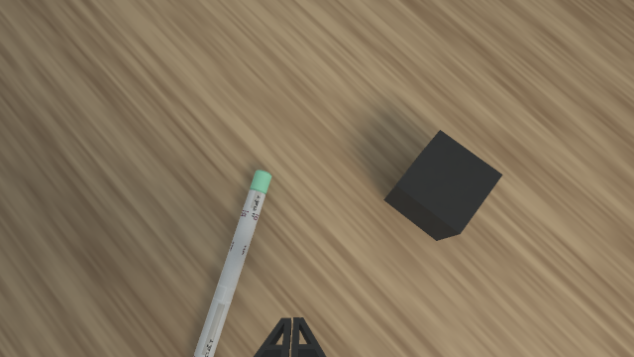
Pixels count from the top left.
> How much distance separates the camera from the pen at (x=233, y=266)? No need to be exact. Tell me briefly.
Around 22 cm.
> Looking at this photo, would you say the block at (x=443, y=187) is nearer to the camera than the spot at (x=572, y=242)?
Yes
> What's the z-distance of the spot at (x=330, y=176) from the camera? No need to be exact. Tell me briefly.
24 cm from the camera.
> What depth does the camera see the spot at (x=434, y=95) at? No need to be exact. Tell me briefly.
Estimated at 25 cm.
> Give me the direct distance from the pen at (x=233, y=266) to the block at (x=443, y=187). No need to be exact. Tell me briefly.
About 12 cm, straight-line.
